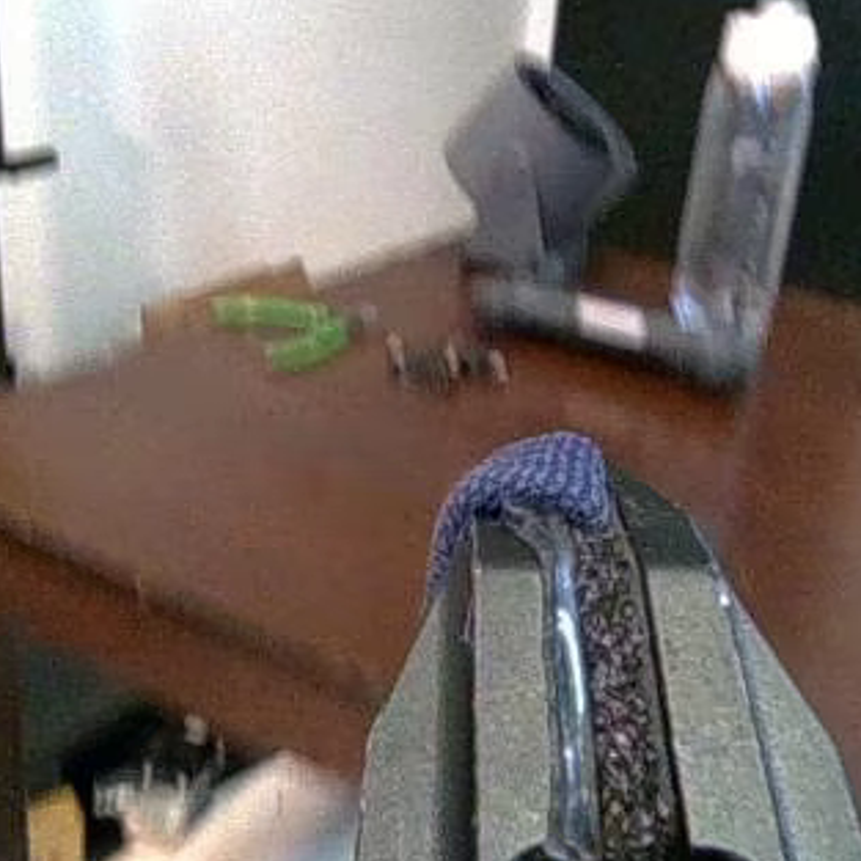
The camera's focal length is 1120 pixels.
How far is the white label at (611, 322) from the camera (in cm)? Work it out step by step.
Real size ≈ 4.6 cm
Edges: (576, 313), (646, 331)
Size in pixels = √((646 - 576)² + (331 - 313)²) = 72 px
Distance from the camera = focal length × real size / size in pixels = 1120 × 4.6 / 72 = 71.6 cm
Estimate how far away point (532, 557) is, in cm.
8.7
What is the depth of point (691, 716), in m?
0.07
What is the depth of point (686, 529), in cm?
9.3
